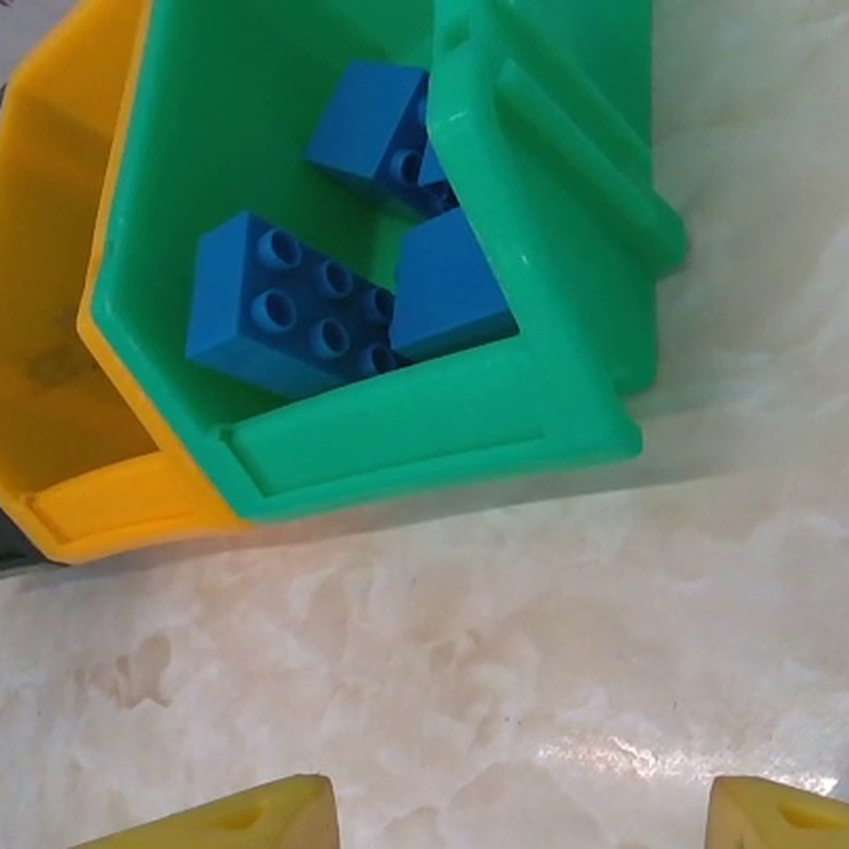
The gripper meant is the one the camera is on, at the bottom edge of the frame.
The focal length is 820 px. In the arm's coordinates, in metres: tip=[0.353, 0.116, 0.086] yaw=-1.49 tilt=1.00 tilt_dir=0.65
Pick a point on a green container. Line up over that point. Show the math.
Green container: at (415, 448)
Where the gripper would land: (786, 805)
Gap right in the image ≈ -0.059 m
Gap up in the image ≈ 0.074 m
Image right, in the arm's axes = (cos(yaw), sin(yaw)) = (cos(-1.49), sin(-1.49)) = (0.081, -0.997)
Image up, in the arm's axes = (-sin(yaw), cos(yaw)) = (0.997, 0.081)
Move = gap right × image right + gap up × image up = -0.059 × (0.081, -0.997) + 0.074 × (0.997, 0.081) = (0.069, 0.065) m
New position = tip + move = (0.353, 0.116) + (0.069, 0.065) = (0.422, 0.181) m
Length of the move = √(0.069² + 0.065²) = 0.095 m
Lined up before moving (within 0.02 m)? 0.095 ≥ 0.02, so no
